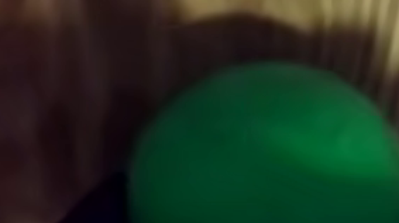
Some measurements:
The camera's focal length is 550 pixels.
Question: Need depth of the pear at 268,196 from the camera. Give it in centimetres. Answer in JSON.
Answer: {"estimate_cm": 10.2}

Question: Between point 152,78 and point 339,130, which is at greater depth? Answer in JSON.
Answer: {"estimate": "point 152,78"}

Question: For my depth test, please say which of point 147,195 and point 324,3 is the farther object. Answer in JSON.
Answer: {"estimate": "point 324,3"}

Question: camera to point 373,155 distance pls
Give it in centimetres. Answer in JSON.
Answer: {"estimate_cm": 10.6}

